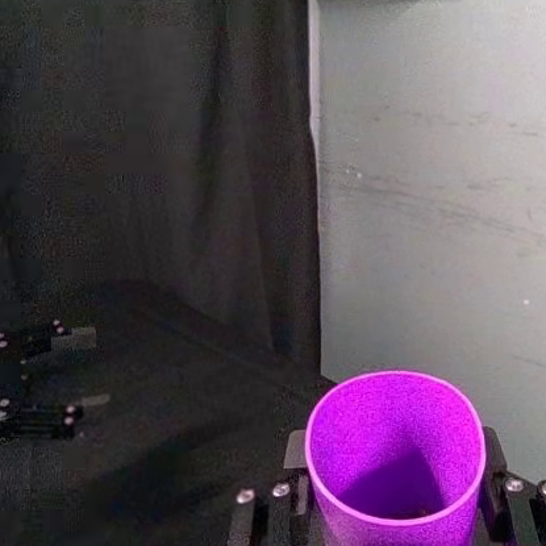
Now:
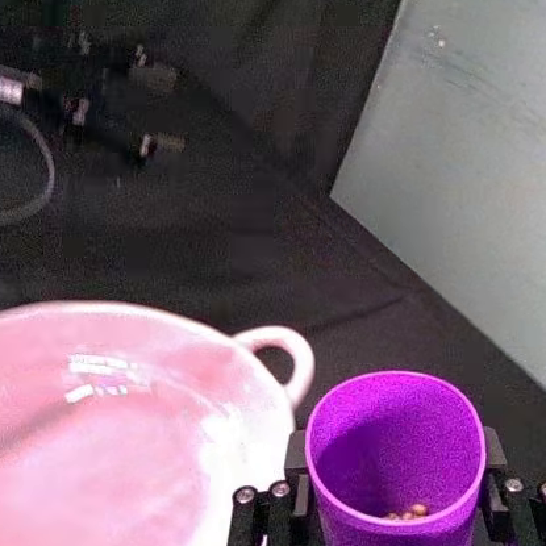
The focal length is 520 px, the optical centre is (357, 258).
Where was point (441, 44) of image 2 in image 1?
[359, 176]
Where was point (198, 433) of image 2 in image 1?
out of view
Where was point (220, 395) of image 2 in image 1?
out of view
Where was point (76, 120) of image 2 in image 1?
[1, 418]
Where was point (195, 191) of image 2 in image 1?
[156, 411]
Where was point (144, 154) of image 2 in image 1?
[70, 423]
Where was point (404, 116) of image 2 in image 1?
[353, 247]
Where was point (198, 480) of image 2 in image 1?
out of view
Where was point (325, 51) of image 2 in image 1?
[263, 218]
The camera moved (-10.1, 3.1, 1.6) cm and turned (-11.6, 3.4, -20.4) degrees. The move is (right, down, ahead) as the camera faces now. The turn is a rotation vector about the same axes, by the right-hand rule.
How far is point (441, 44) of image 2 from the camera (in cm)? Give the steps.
In image 1: (359, 176)
Lens distortion: small
Corrected for the turn = (359, 176) rotated by (11.6, -3.4, 20.4) degrees = (377, 66)
Parallax in x = 377 − 441 = -64 px
Pixels from centre = 377 − 357 = 20 px
Depth = (focal length × move right − pixels from centre × move ahead) ÷ parallax = (520 × (-10.1) − 20 × 1.6) ÷ (-64) = (-5252 − 32) ÷ (-64) = -5284 ÷ (-64) = 82.6 cm
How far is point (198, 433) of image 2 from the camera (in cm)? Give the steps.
In image 1: out of view, so can't triangulate
Estimated depth ≈ 28.0 cm
